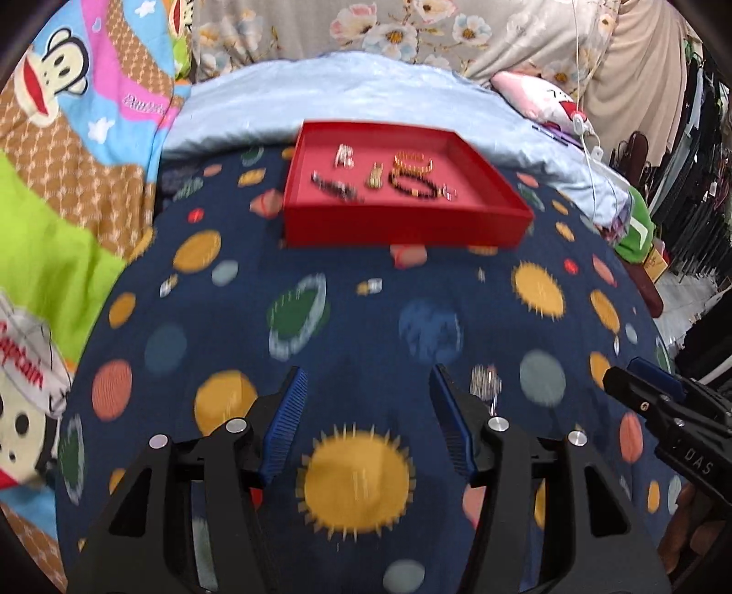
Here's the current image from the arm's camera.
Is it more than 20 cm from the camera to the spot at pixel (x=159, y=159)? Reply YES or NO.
YES
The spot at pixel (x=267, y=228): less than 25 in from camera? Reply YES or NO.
YES
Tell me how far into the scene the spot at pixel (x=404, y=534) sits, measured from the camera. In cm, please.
11.7 cm
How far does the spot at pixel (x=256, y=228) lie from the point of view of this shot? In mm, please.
260 mm
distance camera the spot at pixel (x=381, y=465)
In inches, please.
5.7 in
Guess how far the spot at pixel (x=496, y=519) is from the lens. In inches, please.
1.6 in
